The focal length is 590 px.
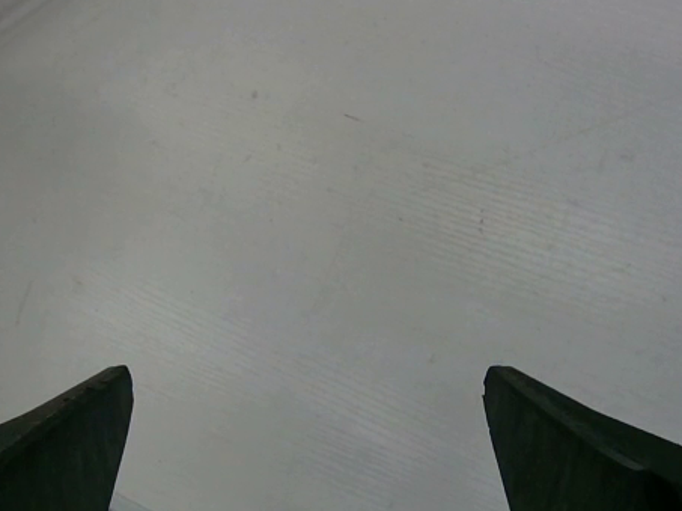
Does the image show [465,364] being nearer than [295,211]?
Yes

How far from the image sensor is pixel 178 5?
1.237 ft

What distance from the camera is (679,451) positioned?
8.8cm

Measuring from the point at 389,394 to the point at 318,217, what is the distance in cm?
10.9

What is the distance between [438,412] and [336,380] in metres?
0.060

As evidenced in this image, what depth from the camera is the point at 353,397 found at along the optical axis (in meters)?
0.338

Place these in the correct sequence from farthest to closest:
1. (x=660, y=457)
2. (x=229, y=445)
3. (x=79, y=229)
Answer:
(x=79, y=229), (x=229, y=445), (x=660, y=457)

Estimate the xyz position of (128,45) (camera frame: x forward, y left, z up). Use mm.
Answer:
(383, 137, 135)

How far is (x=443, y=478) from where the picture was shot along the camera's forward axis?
1.065ft

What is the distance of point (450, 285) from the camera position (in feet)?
1.088

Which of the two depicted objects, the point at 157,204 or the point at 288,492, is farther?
the point at 157,204

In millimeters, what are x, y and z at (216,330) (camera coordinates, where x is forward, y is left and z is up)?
(357, 77, -46)

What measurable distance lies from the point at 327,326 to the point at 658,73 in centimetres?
22.1

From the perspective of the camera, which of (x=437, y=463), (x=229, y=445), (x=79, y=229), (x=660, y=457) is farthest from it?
(x=79, y=229)

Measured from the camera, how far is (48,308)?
382mm

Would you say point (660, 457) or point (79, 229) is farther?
point (79, 229)

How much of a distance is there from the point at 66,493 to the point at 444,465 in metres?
0.256

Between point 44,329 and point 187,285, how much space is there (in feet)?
0.354

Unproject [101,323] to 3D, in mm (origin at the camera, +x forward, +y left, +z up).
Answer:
(373, 155, -44)

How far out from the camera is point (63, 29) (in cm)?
39.3

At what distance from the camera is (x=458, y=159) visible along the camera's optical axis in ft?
1.102

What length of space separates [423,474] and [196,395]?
0.470ft

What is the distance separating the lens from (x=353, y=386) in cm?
33.9
